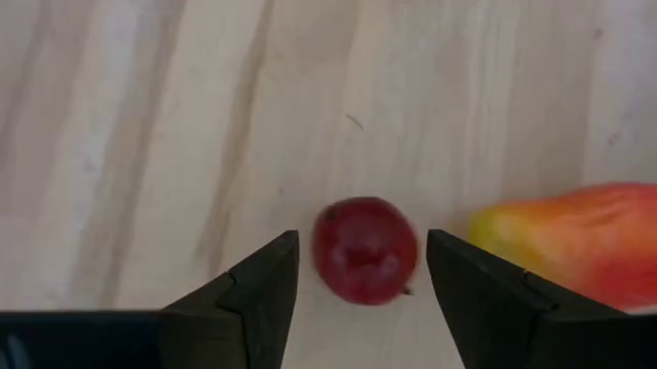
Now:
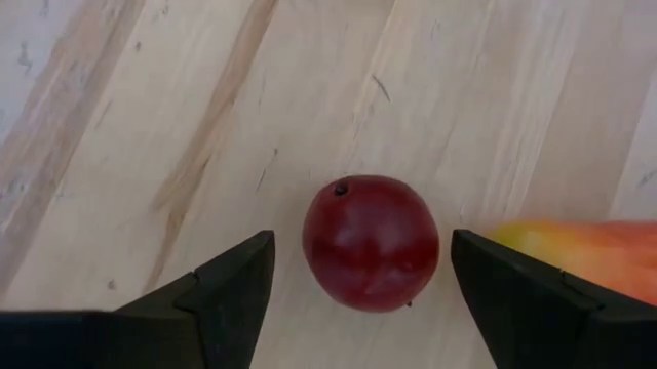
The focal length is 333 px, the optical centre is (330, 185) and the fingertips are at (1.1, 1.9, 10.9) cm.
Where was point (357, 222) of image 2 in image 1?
[348, 238]
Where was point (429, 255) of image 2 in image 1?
[410, 255]
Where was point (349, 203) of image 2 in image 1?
[339, 225]
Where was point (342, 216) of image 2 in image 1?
[335, 236]
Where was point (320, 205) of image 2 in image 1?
[319, 228]
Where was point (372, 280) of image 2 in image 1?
[366, 280]
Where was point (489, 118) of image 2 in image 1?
[452, 122]
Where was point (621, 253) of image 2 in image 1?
[578, 220]
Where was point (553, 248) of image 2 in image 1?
[520, 226]
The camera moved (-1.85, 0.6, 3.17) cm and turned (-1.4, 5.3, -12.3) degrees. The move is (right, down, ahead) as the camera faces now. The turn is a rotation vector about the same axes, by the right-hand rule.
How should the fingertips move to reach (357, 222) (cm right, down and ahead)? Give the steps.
Match in image 1: (348, 238)
Lens distortion: small
Corrected for the turn = (348, 238) rotated by (1.4, -5.3, 12.3) degrees = (307, 229)
Shift in x = 307 - 357 = -50 px
Pixels from centre = 307 - 330 = -23 px
Depth = (focal length * move right - pixels from centre * move ahead) / shift = (333 * (-1.85) - (-23) * 3.17) / (-50) = (-616.05 - (-72.91)) / (-50) = -543.14 / (-50) = 10.9 cm
Right of the camera = (x - centre x) * depth / focal length = (357 - 330) * 10.9 / 333 = 0.9 cm
Down from the camera = (y - centre y) * depth / focal length = (222 - 185) * 10.9 / 333 = 1.2 cm
From the fingertips = (right, down, depth) - fingertips = (0.9, 1.2, 10.9) - (1.1, 1.9, 10.9) = (-0.2, -0.7, 0.0) cm
Between the fingers? yes
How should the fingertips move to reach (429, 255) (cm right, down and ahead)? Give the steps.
Match in image 1: (410, 255)
Lens distortion: small
Corrected for the turn = (410, 255) rotated by (1.4, -5.3, 12.3) degrees = (363, 257)
Shift in x = 363 - 429 = -66 px
Pixels from centre = 363 - 330 = 33 px
Depth = (focal length * move right - pixels from centre * move ahead) / shift = (333 * (-1.85) - 33 * 3.17) / (-66) = (-616.05 - 104.61) / (-66) = -720.66 / (-66) = 10.9 cm
Right of the camera = (x - centre x) * depth / focal length = (429 - 330) * 10.9 / 333 = 3.2 cm
Down from the camera = (y - centre y) * depth / focal length = (255 - 185) * 10.9 / 333 = 2.3 cm
From the fingertips = (right, down, depth) - fingertips = (3.2, 2.3, 10.9) - (1.1, 1.9, 10.9) = (2.1, 0.4, 0.0) cm
Between the fingers? maybe
